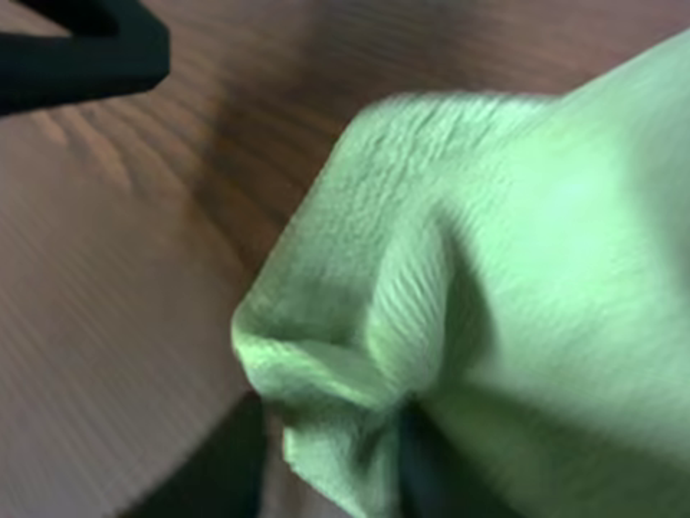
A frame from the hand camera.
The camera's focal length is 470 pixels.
| the cloth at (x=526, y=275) forward offset from the fingertips along the gripper's axis (centimetres) | 3.3 |
| the cloth left-right offset from the gripper axis (centimetres; count right as positive) | 5.0 |
| in-hand camera vertical offset from the gripper axis to the cloth (centimetres; use signs: + is down) | -1.8 |
